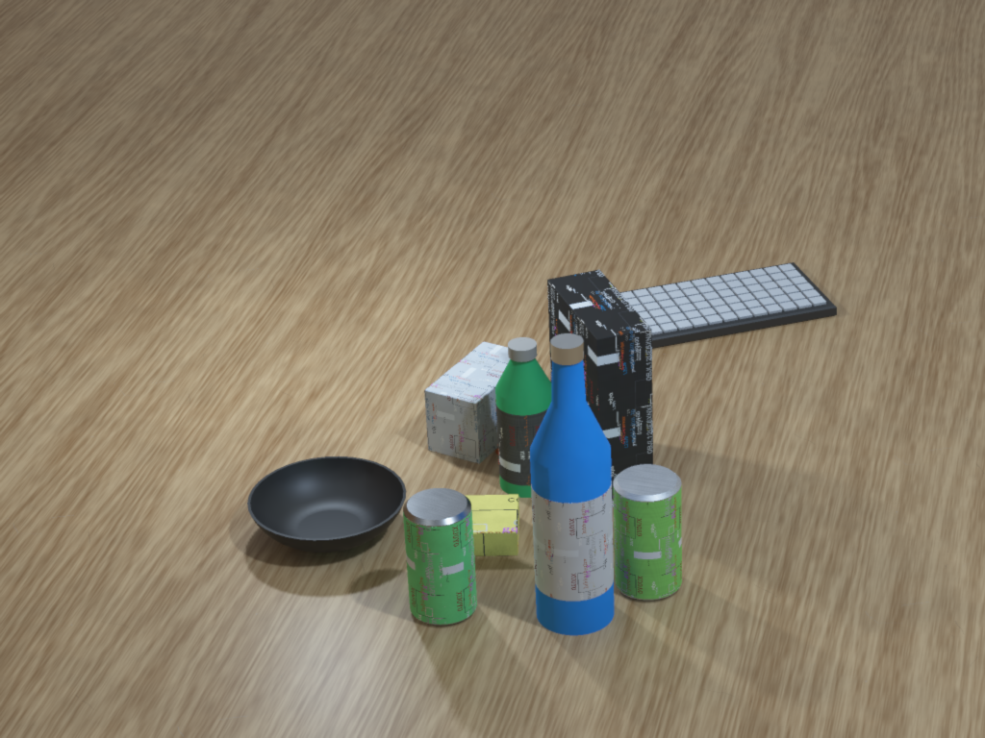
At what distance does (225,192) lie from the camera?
3197 mm

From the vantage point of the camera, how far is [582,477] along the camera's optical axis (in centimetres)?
216.4

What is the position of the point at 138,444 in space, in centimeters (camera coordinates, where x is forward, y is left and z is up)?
(260.5, 39.5, -8.4)

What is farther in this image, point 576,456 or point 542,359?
point 542,359

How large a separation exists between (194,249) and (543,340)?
21.03 inches

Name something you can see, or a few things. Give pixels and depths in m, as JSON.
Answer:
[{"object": "bottle", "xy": [571, 504], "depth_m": 2.176}]

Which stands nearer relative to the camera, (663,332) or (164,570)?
(164,570)

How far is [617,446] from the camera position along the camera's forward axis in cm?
241.4

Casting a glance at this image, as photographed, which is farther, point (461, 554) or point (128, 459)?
point (128, 459)

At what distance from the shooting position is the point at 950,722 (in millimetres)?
2106

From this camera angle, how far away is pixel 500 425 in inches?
96.29

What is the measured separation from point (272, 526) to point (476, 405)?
25.7cm

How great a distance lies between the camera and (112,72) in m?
3.614

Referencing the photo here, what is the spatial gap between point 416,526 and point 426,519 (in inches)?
0.47

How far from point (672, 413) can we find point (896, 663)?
0.515 m

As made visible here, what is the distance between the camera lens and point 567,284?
2456 millimetres

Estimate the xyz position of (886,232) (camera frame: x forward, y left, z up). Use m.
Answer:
(3.001, -0.506, 0.176)

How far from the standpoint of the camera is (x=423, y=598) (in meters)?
2.256
